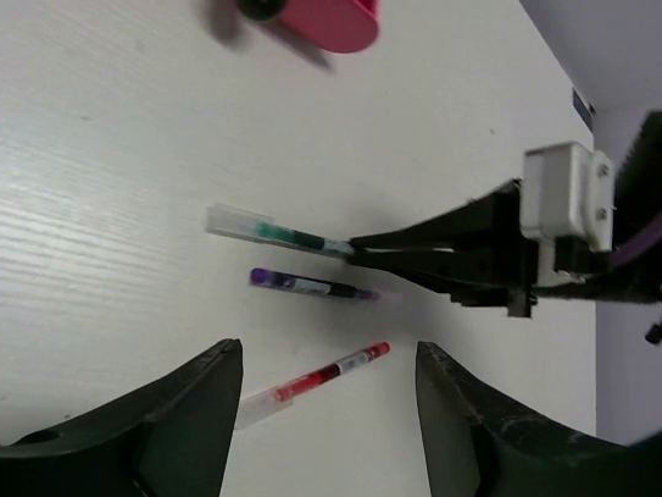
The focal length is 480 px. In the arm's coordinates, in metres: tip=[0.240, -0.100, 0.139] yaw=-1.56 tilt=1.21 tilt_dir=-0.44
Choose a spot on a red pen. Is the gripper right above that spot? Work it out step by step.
Red pen: at (273, 399)
Where the gripper would land: (135, 351)
Gap right in the picture ≈ 0.085 m
Gap up in the picture ≈ -0.029 m
Picture right, in the arm's axes = (cos(yaw), sin(yaw)) = (cos(-1.56), sin(-1.56)) = (0.011, -1.000)
Picture up, in the arm's axes = (-sin(yaw), cos(yaw)) = (1.000, 0.011)
Move = gap right · picture right + gap up · picture up = 0.085 · (0.011, -1.000) + (-0.029) · (1.000, 0.011) = (-0.028, -0.085) m
Goal = tip + move = (0.240, -0.100) + (-0.028, -0.085) = (0.212, -0.185) m
Distance to move = √((-0.028)² + (-0.085)²) = 0.089 m
Lined up (within 0.02 m)? 0.089 ≥ 0.02, so no
